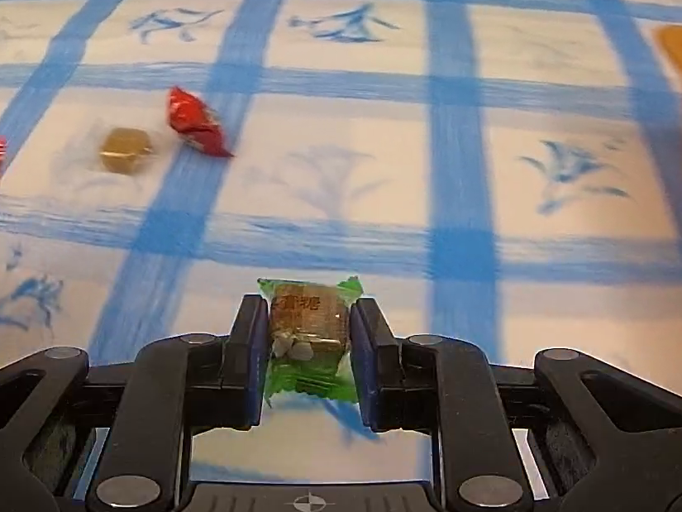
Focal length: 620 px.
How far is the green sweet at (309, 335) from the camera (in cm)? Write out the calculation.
Actual span ≈ 2.6 cm
Endpoints: (309, 282), (311, 396)
Apparent span = √((311 − 309)² + (396 − 282)²) = 114 px
Depth = focal length × actual span ÷ apparent span = 620 × 2.6 ÷ 114 = 14.1 cm
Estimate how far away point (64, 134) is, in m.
0.31
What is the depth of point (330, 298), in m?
0.14
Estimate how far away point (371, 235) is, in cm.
24.8
